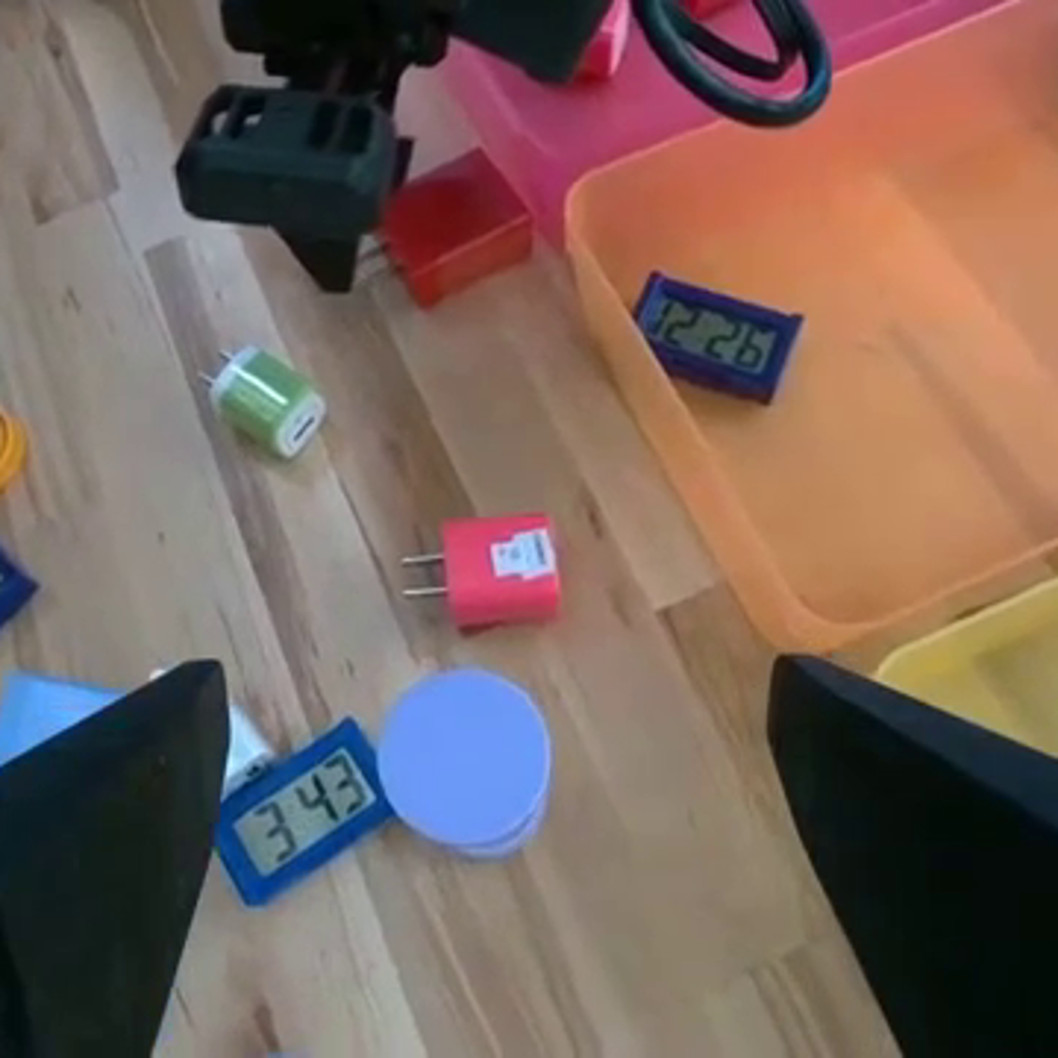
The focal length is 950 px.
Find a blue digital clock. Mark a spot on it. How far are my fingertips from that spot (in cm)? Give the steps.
Where the fingertips would meet: at (517, 690), depth ≈ 10.9 cm
Blue digital clock: at (718, 339), depth ≈ 37.0 cm
Forward = object depth - fingertip depth = 37.0 - 10.9 = 26.1 cm
Right of the fingertips ≈ 10.4 cm
Down from the fingertips ≈ -9.2 cm
Total distance = sqrt(forward^2 + right^2 + down^2) = sqrt(26.1^2 + 10.4^2 + (-9.2)^2) = 29.6 cm
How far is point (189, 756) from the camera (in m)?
0.09
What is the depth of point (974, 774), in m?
0.07
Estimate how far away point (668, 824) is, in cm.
32.0
